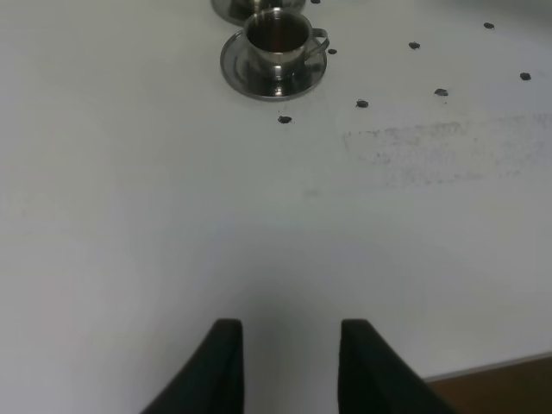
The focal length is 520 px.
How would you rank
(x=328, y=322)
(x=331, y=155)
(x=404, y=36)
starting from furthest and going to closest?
(x=404, y=36) → (x=331, y=155) → (x=328, y=322)

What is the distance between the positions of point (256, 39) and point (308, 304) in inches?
10.69

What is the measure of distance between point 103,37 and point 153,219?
25.0cm

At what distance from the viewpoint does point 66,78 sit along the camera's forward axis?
1.723 ft

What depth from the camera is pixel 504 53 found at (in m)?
0.55

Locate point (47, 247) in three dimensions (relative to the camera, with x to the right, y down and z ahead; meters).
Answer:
(-0.181, 0.029, 0.410)

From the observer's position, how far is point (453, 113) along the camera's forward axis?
49.7cm

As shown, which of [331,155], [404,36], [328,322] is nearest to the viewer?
[328,322]

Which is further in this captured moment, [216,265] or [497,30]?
[497,30]

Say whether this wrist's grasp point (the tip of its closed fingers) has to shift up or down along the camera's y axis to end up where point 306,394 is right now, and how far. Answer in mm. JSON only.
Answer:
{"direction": "down", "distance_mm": 89}

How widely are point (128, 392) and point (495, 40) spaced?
0.49m

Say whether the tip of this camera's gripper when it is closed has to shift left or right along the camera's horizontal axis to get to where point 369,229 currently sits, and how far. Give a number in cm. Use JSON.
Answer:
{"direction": "right", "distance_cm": 6.8}

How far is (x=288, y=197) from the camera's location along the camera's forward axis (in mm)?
439

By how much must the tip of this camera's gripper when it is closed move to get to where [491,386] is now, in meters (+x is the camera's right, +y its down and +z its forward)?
(0.131, 0.083, 0.213)

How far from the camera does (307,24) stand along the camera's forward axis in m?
0.50

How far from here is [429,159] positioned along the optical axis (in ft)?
1.52

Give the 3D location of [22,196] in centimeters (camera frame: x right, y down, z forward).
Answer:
(-21.5, -1.2, 44.1)

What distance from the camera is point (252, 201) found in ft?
1.43

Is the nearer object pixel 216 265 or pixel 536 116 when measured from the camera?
pixel 216 265

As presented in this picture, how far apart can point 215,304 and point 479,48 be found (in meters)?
0.39

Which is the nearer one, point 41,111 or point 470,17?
point 41,111

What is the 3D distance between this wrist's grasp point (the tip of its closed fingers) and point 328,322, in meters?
0.25

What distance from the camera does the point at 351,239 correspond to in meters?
0.41

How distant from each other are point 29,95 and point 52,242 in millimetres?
181

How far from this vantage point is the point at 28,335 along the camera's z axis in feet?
1.20

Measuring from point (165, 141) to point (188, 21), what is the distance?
180 mm

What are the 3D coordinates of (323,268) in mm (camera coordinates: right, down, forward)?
(32, 44, 397)
